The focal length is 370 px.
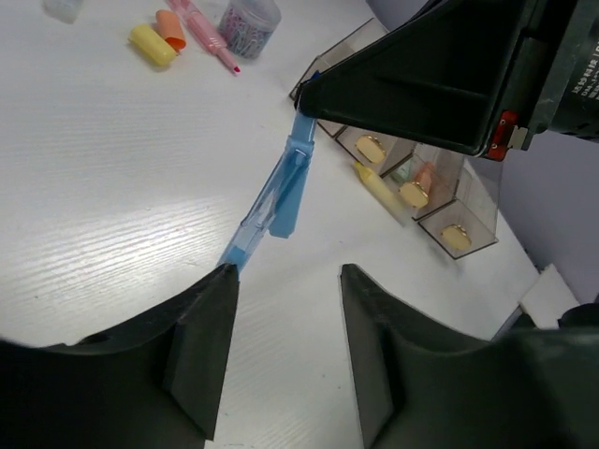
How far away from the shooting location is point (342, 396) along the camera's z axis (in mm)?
315

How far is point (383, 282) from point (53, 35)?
1.273 feet

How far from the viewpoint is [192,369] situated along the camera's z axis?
0.293 ft

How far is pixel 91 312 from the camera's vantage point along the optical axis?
0.239 metres

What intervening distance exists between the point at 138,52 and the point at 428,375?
0.400 metres

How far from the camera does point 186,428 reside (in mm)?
86

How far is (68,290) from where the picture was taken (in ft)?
0.776

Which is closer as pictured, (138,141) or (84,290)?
(84,290)

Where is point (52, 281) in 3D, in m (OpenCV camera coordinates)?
(-0.161, 0.033, 0.234)

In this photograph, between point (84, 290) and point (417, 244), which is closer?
point (84, 290)

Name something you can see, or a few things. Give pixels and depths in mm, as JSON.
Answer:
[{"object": "purple tub", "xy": [248, 14], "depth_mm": 398}, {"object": "blue pen", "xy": [276, 192], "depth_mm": 171}, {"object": "pink pen", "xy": [211, 36], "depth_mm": 403}]

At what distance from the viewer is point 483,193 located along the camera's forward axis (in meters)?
0.557

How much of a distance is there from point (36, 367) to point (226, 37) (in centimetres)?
45.5

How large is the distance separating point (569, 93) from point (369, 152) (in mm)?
283

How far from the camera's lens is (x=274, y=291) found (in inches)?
12.70

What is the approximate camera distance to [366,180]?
1.499 feet

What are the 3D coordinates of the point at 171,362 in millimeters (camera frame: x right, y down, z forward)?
(-27, 28, 76)

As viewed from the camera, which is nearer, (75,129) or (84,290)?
(84,290)
